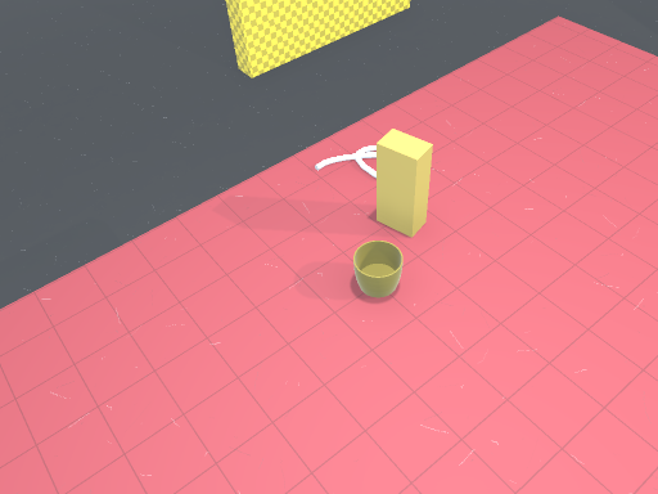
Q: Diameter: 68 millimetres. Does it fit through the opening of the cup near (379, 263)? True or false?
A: false
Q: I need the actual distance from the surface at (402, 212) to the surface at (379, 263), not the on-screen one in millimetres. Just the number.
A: 56
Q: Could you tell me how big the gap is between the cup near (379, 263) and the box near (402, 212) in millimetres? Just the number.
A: 45
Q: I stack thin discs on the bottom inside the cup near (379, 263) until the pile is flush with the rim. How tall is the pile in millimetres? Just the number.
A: 28
